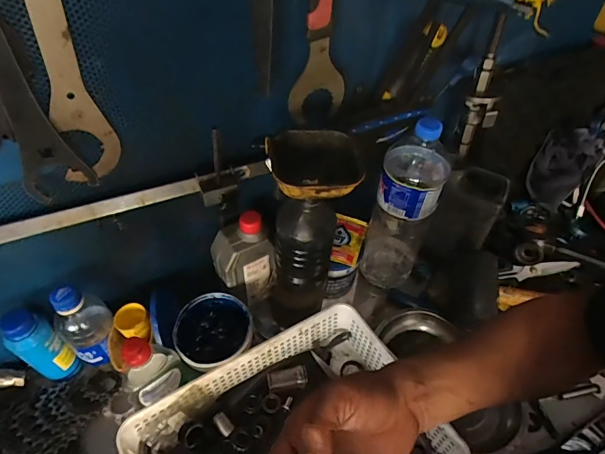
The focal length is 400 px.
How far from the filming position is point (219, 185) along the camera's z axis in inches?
18.56

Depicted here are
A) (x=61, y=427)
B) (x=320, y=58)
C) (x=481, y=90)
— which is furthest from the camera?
(x=481, y=90)

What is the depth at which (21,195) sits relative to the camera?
0.393m

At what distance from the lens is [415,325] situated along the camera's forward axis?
0.630m

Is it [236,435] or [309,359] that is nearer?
[236,435]

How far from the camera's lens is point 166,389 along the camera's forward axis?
51.4cm

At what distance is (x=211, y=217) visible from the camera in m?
0.522

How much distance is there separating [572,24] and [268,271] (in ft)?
2.060

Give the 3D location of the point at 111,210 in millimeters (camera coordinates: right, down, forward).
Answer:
(-212, -18, 442)

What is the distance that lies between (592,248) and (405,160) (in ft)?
1.182

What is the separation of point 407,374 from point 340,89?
340mm

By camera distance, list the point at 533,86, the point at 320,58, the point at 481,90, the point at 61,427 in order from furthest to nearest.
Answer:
the point at 533,86 → the point at 481,90 → the point at 61,427 → the point at 320,58

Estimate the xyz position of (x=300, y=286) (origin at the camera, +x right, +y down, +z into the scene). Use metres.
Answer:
(-0.003, 0.080, 0.540)

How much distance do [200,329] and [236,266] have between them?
11.9 cm

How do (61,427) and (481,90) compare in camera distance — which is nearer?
(61,427)

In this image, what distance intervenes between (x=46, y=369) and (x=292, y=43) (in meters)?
0.511

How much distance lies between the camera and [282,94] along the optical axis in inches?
18.11

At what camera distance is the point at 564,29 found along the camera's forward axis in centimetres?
64.4

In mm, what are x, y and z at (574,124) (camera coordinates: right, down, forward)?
(511, -191, 750)

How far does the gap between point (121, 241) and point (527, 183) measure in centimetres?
70.2

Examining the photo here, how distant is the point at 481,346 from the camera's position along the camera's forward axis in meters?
0.378

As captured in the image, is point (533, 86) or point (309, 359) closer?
point (309, 359)

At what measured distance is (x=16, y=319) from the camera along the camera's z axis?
0.459 m
